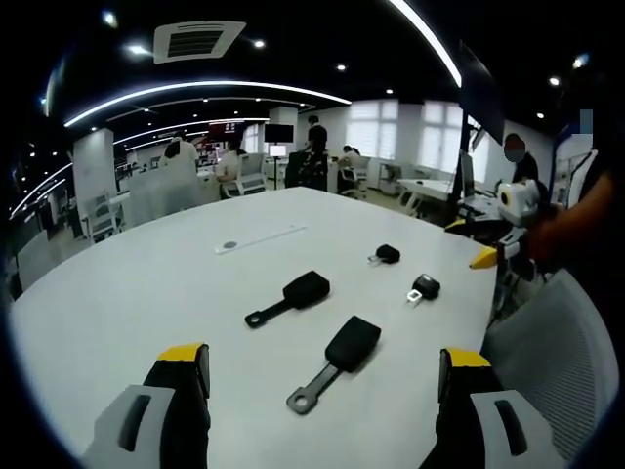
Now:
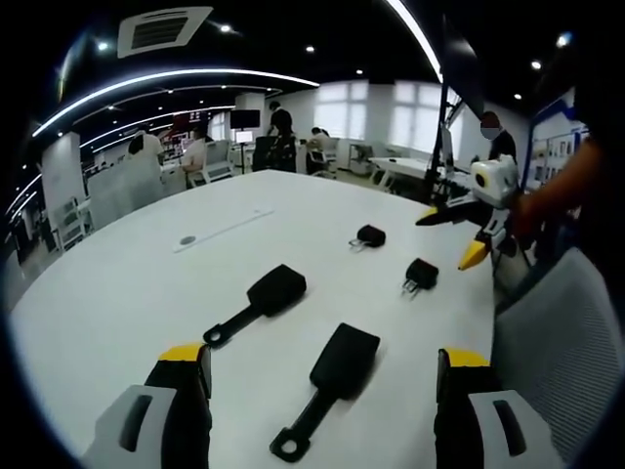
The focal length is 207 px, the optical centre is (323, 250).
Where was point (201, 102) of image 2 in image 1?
[236, 112]
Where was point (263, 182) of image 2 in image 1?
[296, 198]
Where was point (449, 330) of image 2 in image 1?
[442, 334]
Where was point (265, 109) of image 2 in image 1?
[298, 125]
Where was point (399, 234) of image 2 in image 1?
[412, 253]
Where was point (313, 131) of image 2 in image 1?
[345, 149]
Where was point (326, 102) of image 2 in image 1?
[358, 120]
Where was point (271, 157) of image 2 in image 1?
[304, 173]
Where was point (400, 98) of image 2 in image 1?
[429, 118]
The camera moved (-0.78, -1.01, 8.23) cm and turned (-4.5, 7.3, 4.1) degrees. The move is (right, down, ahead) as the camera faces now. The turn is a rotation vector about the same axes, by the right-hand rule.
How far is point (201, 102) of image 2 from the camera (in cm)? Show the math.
In image 1: (236, 112)
Lens distortion: too large to triangulate
Depth by eye ≈ 407.2 cm
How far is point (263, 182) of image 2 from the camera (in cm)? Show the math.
In image 1: (296, 198)
Lens distortion: small
Without the rotation = (296, 198) rotated by (4.5, -7.3, -4.1) degrees = (263, 182)
Shift in x = 263 − 263 = 0 px, too small to triangulate
Depth by eye ≈ 88.6 cm
